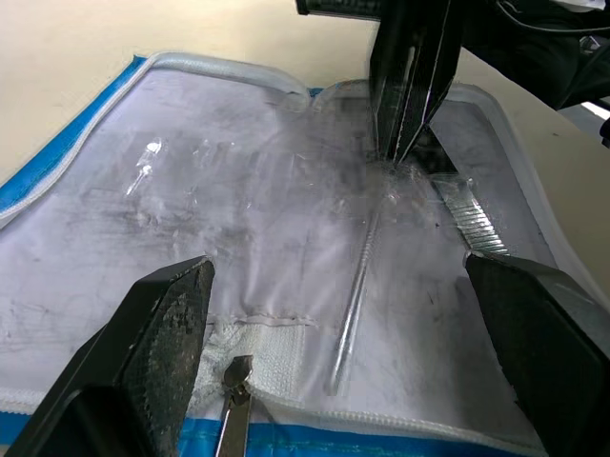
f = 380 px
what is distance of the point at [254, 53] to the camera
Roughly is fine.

I'd say 22 cm.

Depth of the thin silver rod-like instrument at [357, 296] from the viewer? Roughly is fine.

10 cm, roughly.

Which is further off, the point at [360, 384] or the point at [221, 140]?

That would be the point at [221, 140].

